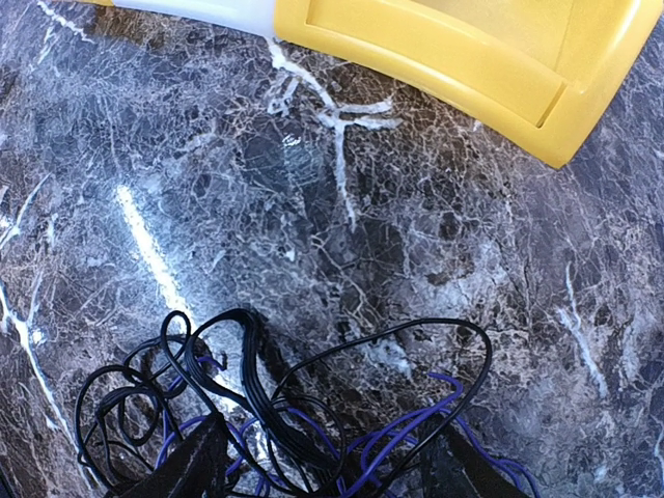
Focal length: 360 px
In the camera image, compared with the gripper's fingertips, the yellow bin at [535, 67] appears higher.
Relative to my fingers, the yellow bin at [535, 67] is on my right.
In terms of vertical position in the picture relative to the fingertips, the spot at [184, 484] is further down.
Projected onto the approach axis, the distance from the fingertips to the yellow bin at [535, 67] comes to 42 mm.
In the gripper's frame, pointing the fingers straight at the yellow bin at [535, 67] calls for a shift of 66 mm to the right and 101 mm up.
